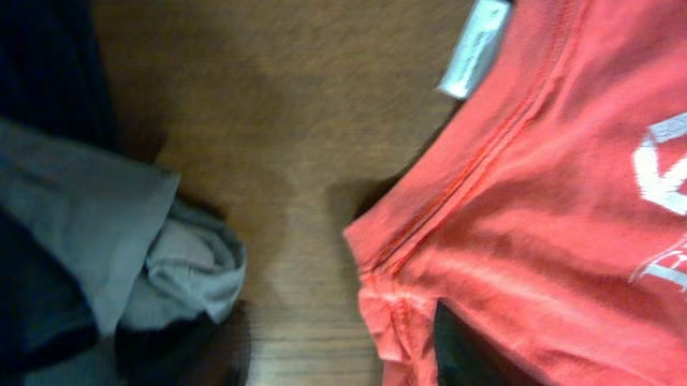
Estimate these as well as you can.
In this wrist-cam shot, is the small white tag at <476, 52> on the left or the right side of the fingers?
right
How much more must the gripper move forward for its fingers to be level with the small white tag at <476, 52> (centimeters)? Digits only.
6.4
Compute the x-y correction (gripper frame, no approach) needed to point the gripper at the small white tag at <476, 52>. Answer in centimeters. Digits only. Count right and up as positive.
(4.8, 6.3)
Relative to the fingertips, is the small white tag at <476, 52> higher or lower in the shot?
higher
